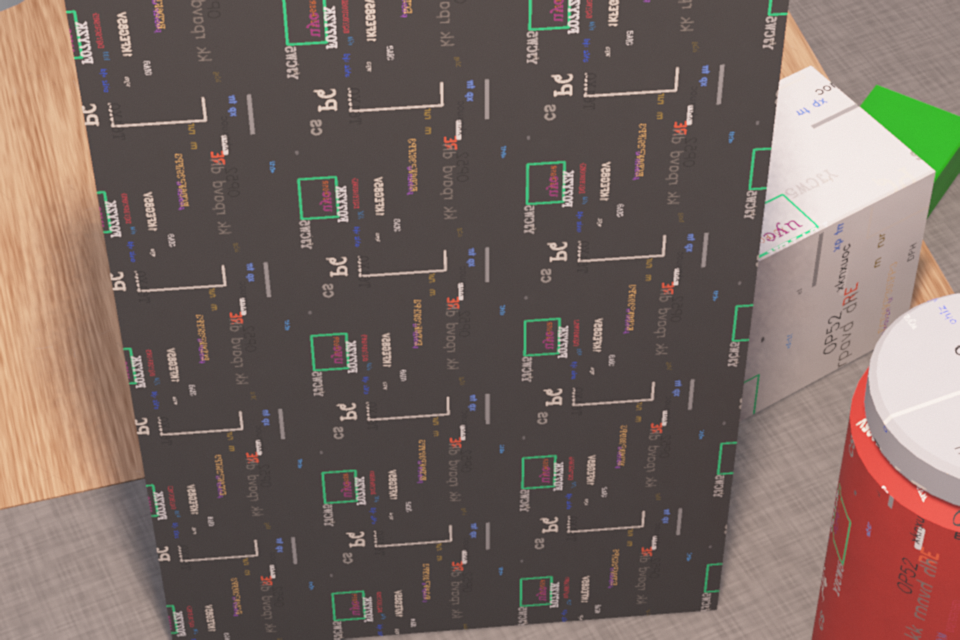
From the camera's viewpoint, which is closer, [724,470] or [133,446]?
[724,470]

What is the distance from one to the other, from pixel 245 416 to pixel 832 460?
0.24 metres

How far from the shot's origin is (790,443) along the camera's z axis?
84.1cm

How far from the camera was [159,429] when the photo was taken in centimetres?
69.7

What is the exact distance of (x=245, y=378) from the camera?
68.4 centimetres

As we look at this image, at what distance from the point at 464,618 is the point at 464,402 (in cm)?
10.9

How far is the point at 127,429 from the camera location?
845mm

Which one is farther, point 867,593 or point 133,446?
point 133,446

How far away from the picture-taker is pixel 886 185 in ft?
2.65

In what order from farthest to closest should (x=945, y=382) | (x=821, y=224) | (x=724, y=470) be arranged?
(x=821, y=224) → (x=724, y=470) → (x=945, y=382)

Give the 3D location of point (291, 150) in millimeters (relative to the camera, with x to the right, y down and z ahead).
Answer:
(-50, -45, 620)

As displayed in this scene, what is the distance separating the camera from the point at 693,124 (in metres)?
0.63

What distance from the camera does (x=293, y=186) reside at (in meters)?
0.63

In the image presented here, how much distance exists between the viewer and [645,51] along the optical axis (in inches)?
23.88

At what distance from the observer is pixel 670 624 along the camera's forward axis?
78.7 centimetres

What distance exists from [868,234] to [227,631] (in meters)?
0.26

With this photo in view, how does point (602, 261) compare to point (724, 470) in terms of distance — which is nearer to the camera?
point (602, 261)

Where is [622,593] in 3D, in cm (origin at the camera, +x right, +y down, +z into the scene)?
(4.7, 9.1, 77.8)

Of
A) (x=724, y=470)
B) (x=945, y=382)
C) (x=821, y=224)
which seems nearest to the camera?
(x=945, y=382)

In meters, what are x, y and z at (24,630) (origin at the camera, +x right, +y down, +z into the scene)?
(-0.153, 0.104, 0.786)

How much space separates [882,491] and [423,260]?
0.14 metres

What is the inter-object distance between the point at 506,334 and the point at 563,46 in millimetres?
108

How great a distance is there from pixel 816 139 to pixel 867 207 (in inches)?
1.41
